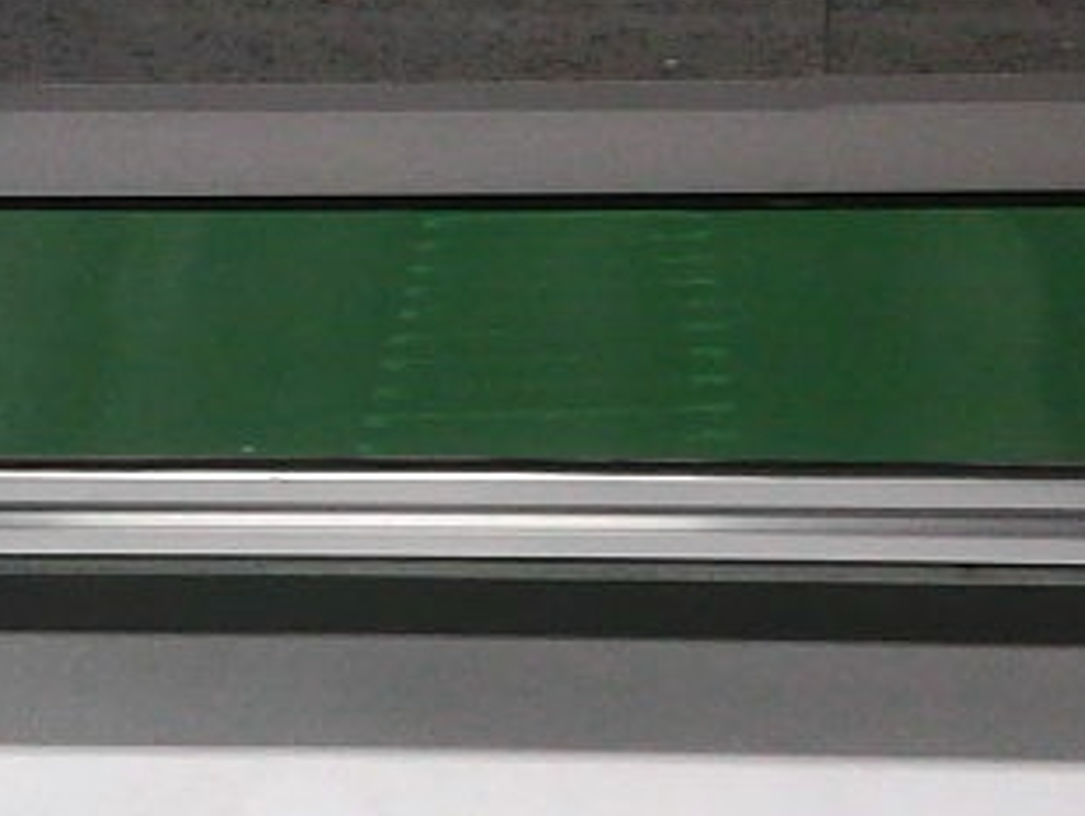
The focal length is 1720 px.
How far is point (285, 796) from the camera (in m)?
0.36
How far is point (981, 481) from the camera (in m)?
0.35
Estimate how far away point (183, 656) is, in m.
0.41
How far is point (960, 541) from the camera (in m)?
0.36
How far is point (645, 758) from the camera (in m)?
0.38
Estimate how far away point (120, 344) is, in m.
0.41
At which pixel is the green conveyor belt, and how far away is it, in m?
(922, 334), 0.405 m
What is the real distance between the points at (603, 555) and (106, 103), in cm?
39.7
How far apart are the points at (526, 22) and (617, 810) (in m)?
0.37
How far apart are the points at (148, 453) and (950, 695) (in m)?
0.19
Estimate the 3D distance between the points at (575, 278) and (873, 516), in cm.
12.0
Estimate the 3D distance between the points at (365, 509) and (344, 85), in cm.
34.8
